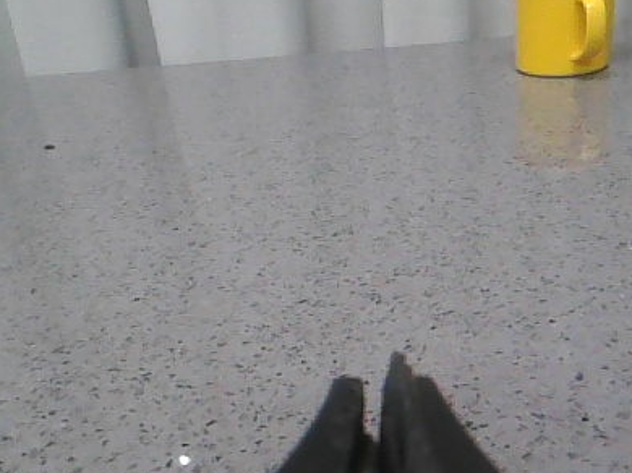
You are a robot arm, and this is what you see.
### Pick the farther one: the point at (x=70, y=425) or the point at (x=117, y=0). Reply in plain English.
Ranking the point at (x=70, y=425) and the point at (x=117, y=0) by depth, the farther comes out as the point at (x=117, y=0).

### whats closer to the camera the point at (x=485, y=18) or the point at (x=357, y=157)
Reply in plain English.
Checking the point at (x=485, y=18) against the point at (x=357, y=157), the one with less depth is the point at (x=357, y=157).

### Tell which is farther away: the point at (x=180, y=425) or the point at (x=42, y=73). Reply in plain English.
Out of the point at (x=180, y=425) and the point at (x=42, y=73), the one further from the camera is the point at (x=42, y=73).

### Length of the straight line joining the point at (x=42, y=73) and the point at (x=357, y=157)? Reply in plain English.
The point at (x=357, y=157) lies at a distance from the point at (x=42, y=73) of about 15.8 inches.

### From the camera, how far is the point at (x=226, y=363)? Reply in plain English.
The distance from the camera to the point at (x=226, y=363) comes out to 10.7 inches.

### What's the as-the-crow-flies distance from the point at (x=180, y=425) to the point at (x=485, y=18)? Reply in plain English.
Measured point to point, the point at (x=180, y=425) and the point at (x=485, y=18) are 21.8 inches apart.

